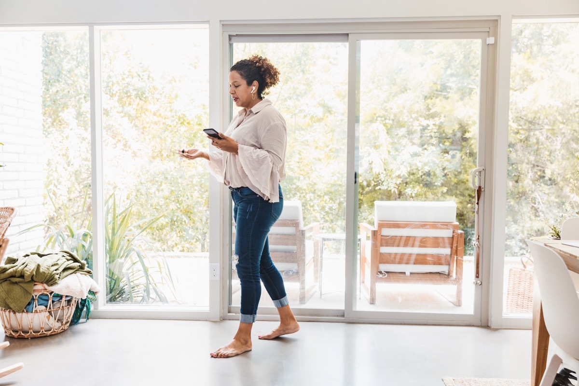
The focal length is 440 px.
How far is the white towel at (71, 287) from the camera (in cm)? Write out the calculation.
Edge pixels: (37, 284), (96, 294)
True size ≈ 35.9 cm
Size in pixels = √((96 - 37)² + (294 - 284)²) = 60 px
Depth = focal length × true size / size in pixels = 440 × 35.9 / 60 = 263.3 cm
